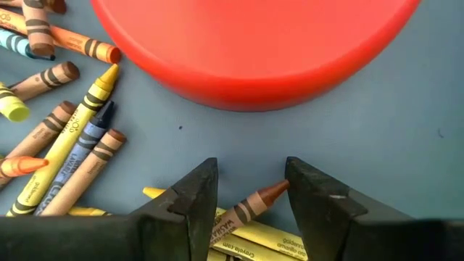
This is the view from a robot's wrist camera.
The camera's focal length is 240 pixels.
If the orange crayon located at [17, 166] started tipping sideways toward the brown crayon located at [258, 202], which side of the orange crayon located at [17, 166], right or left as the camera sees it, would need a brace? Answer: Right.
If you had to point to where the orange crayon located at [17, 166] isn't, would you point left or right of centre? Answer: Right.
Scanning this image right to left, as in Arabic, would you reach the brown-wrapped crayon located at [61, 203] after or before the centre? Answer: After.
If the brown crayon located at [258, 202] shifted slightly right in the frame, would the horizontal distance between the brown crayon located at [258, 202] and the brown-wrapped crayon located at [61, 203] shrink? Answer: No.
